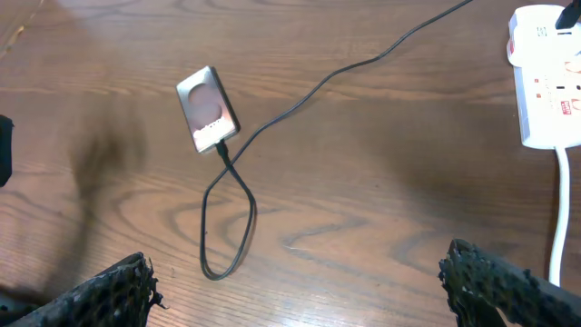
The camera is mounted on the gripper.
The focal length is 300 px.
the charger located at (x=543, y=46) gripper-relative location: 29 centimeters to the right, then 5 centimeters up, then 29 centimeters forward
